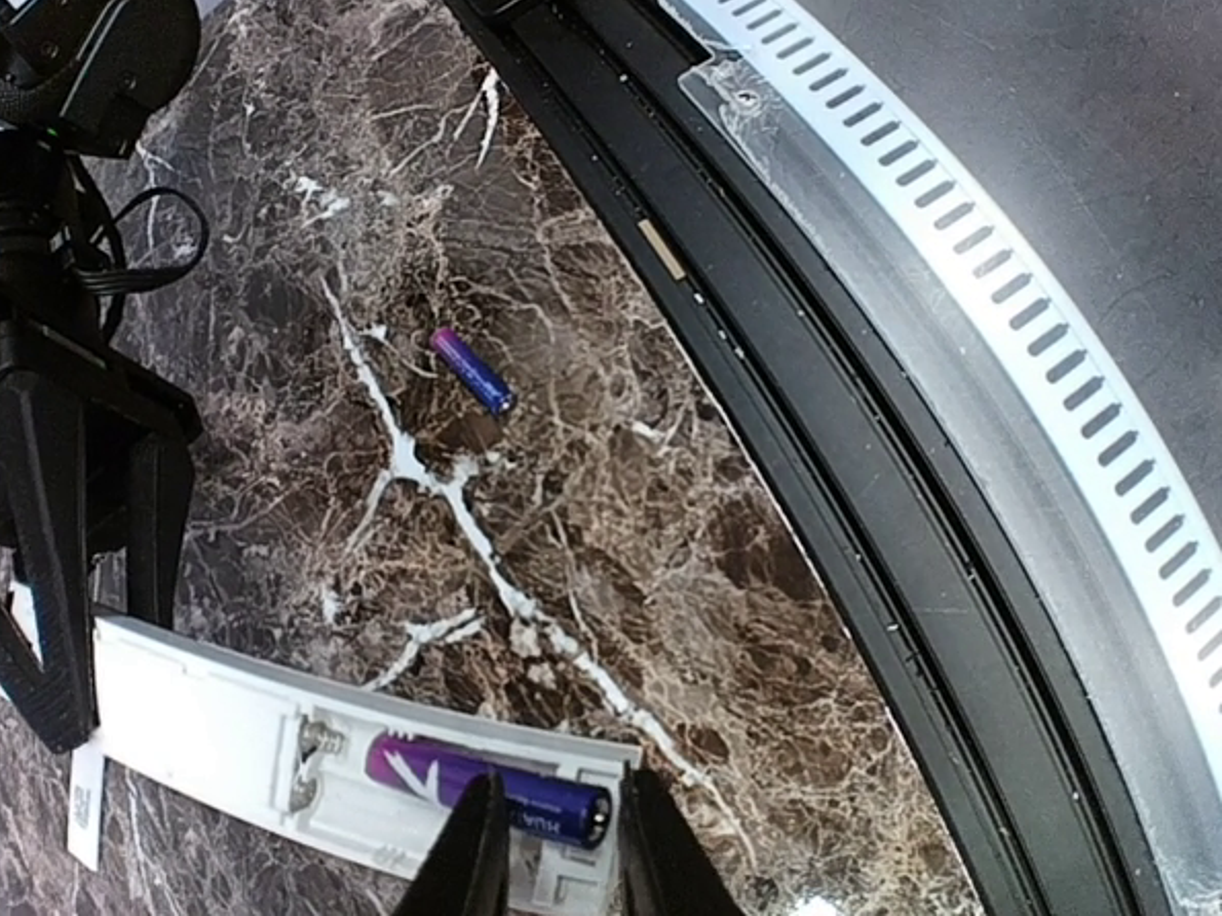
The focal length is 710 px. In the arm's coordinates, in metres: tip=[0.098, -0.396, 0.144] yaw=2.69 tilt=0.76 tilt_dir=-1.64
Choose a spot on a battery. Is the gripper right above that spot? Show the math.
Battery: at (479, 380)
Going straight down, the gripper lands at: (564, 799)
Gap right in the image ~ -0.073 m
Gap up in the image ~ 0.111 m
Image right, in the arm's axes = (cos(yaw), sin(yaw)) = (cos(2.69), sin(2.69)) = (-0.900, 0.436)
Image up, in the arm's axes = (-sin(yaw), cos(yaw)) = (-0.436, -0.900)
Move = gap right * image right + gap up * image up = -0.073 * (-0.900, 0.436) + 0.111 * (-0.436, -0.900) = (0.017, -0.132) m
New position = tip + move = (0.098, -0.396) + (0.017, -0.132) = (0.115, -0.528) m
Length of the move = sqrt(0.017**2 + (-0.132)**2) = 0.133 m
Lined up (within 0.02 m)? 0.133 >= 0.02, so no
